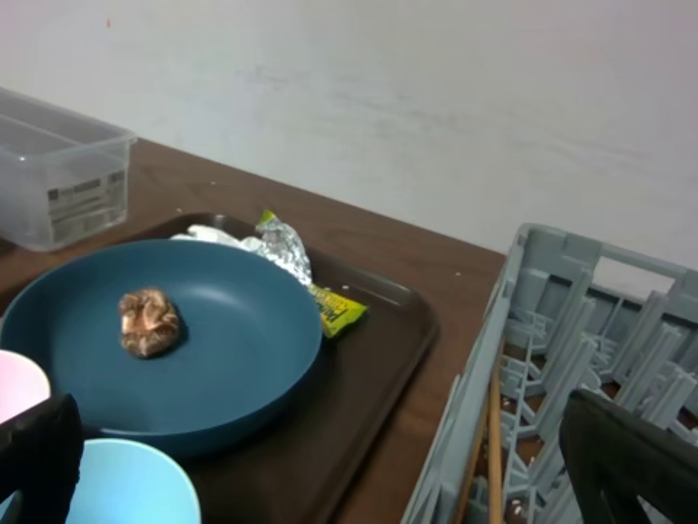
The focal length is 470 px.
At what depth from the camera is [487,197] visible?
1.940 feet

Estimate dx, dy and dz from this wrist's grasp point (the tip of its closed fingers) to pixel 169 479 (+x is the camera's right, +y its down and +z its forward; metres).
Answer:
(-0.062, 0.048, 0.079)

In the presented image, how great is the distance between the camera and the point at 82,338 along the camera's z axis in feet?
1.074

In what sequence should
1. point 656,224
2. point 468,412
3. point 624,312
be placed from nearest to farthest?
point 468,412 → point 624,312 → point 656,224

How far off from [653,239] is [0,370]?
1.980 feet

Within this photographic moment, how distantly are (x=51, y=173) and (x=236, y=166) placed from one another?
342mm

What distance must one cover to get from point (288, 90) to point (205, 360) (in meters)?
0.424

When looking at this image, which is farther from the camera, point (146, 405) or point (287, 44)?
point (287, 44)

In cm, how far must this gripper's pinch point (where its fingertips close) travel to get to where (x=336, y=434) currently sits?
22.9

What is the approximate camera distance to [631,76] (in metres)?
0.490

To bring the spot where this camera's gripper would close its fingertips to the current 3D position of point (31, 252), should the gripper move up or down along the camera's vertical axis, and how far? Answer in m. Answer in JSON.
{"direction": "up", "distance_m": 0.043}

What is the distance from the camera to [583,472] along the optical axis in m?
0.088

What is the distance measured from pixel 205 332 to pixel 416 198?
0.358 metres

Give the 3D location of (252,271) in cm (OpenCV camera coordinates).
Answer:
(-8.0, 0.8, 38.7)

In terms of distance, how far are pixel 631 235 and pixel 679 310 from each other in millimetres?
157

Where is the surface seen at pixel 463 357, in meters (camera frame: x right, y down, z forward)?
(0.097, 0.081, 0.411)

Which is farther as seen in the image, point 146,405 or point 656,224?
point 656,224

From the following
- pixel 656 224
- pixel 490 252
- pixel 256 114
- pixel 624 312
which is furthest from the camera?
pixel 256 114

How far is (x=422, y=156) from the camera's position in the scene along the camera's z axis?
0.602m

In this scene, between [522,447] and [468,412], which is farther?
[522,447]

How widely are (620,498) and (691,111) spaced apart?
532mm

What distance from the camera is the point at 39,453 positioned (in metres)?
0.077

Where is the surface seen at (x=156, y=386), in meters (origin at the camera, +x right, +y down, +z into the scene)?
(-0.130, 0.084, 0.310)

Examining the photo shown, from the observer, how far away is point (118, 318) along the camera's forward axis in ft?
1.152

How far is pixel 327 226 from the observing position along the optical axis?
59.2cm

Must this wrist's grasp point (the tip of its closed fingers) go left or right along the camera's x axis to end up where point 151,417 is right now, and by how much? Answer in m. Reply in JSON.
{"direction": "left", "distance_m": 0.118}

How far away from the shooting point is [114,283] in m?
0.361
